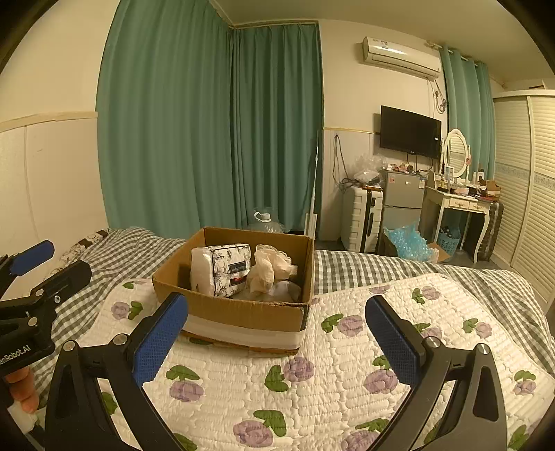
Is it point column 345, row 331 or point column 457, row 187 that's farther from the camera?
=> point column 457, row 187
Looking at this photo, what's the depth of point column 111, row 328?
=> approx. 0.27 m
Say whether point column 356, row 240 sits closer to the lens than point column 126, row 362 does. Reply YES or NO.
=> NO
